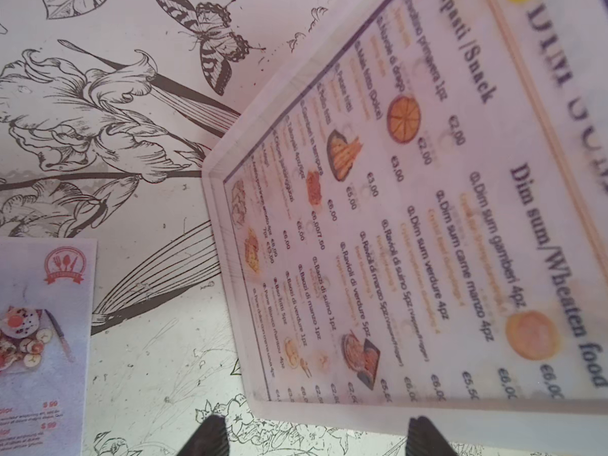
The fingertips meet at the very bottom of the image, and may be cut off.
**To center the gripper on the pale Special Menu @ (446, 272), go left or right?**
Confirmed: right.

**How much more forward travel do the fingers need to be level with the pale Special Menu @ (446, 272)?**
The pale Special Menu @ (446, 272) is 3.8 cm ahead.

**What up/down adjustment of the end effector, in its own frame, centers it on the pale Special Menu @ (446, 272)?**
The gripper's vertical error to the pale Special Menu @ (446, 272), expressed in its own frame, is 2.6 cm up.

